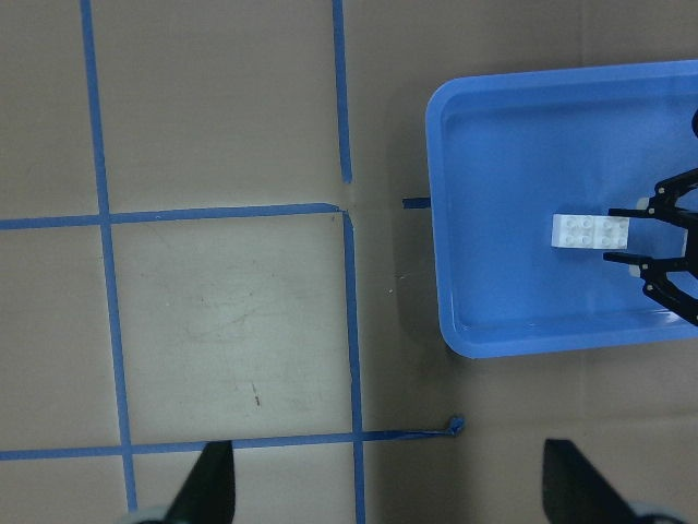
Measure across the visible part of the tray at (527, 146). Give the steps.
True span ≈ 26.5 cm
Opposite edges: (560, 70), (579, 347)
Span in pixels = √((579 − 560)² + (347 − 70)²) = 278 px
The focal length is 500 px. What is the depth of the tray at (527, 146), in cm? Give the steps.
Distance = focal length × true span / span in pixels = 500 × 26.5 / 278 = 47.7 cm
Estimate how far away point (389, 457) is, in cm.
53.2
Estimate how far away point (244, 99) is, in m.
0.494
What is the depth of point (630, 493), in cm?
54.3
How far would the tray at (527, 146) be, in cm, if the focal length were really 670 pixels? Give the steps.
Distance = focal length × true span / span in pixels = 670 × 26.5 / 278 = 63.9 cm
